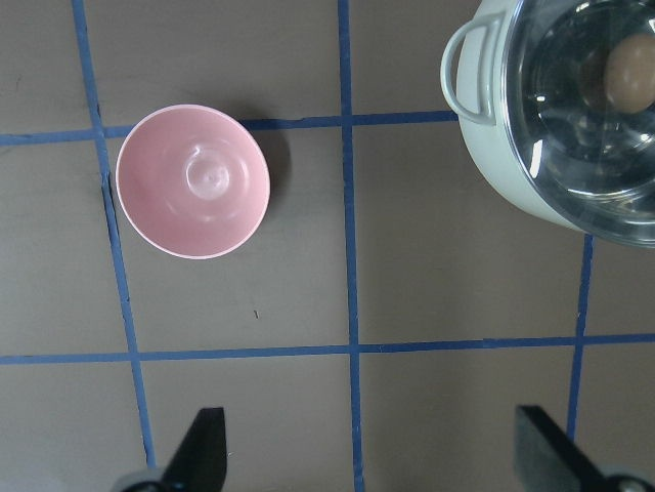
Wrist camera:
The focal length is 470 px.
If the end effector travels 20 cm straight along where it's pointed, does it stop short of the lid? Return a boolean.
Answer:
True
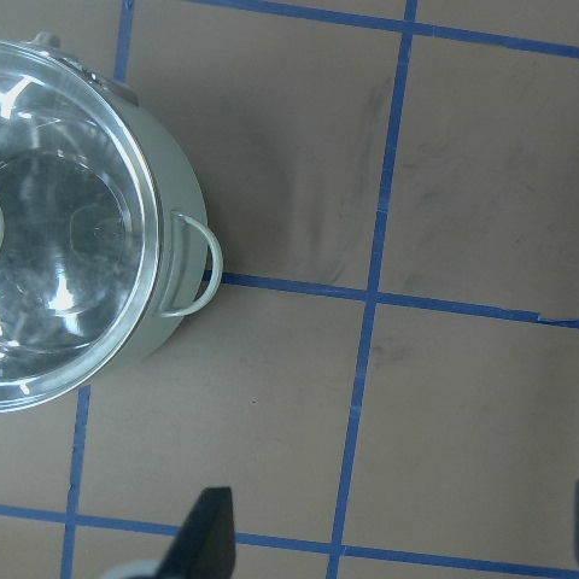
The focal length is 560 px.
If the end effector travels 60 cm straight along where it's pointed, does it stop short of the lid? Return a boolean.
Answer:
False
